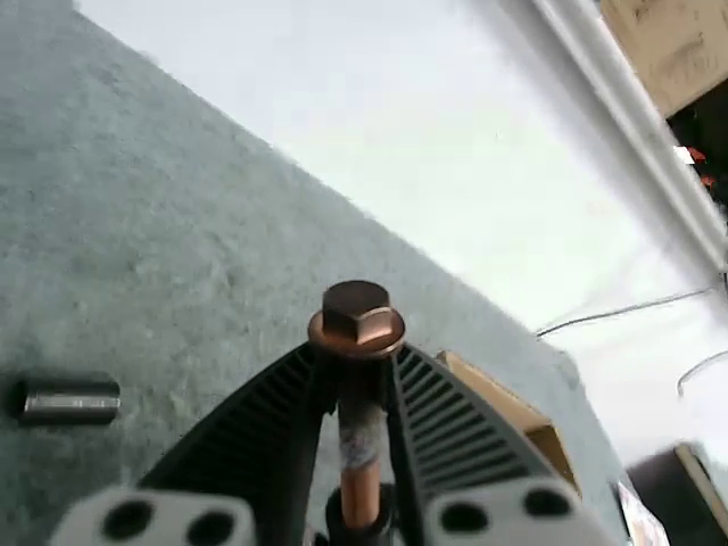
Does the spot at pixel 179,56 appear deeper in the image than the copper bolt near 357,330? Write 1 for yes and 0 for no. 1
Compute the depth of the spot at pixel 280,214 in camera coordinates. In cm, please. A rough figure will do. That's 42 cm.
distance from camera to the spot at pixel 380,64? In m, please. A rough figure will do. That's 0.44 m.
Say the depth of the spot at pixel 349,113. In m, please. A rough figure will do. Looks like 0.46 m.
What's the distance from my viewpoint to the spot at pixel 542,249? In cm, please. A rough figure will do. 63 cm or so.
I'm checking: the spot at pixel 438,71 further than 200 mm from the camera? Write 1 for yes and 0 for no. 1
